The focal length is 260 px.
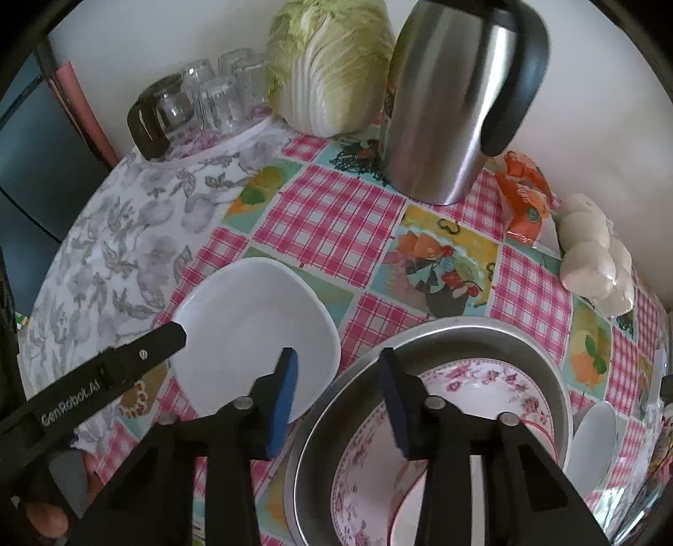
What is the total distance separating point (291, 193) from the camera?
0.873 feet

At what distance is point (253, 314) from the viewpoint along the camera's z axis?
20.8cm

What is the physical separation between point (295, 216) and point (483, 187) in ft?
0.806

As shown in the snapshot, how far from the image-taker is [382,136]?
0.804 feet

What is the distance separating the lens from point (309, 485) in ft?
0.401

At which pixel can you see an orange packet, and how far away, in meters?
[526,198], 0.221 meters

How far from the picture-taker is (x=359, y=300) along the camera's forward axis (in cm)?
22.5

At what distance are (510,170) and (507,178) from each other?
1.7 cm

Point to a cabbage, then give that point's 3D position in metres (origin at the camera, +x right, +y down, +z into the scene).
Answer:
[332, 67], at (-0.003, -0.216, 0.183)

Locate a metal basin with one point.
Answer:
(560, 378)

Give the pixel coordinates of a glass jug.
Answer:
(156, 118)

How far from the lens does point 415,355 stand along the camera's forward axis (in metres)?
0.151

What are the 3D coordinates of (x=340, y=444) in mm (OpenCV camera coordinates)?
(3, 92, 133)

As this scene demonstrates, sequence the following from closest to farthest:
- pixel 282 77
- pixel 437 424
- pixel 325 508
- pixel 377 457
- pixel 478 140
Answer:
pixel 437 424, pixel 325 508, pixel 377 457, pixel 478 140, pixel 282 77

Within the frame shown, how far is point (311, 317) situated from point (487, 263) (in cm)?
19.6

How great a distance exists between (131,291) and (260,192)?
0.628 ft

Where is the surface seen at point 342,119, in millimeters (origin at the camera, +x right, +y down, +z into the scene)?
(8, -197, 254)

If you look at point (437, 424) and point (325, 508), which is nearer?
point (437, 424)

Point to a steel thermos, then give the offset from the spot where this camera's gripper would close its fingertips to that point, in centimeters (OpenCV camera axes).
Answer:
(446,105), offset (9.2, -19.1, 3.3)

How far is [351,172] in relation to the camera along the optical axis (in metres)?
0.281

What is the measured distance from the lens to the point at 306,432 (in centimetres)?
13.2

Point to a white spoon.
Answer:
(593,437)

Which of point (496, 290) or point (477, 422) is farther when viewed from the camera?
point (496, 290)
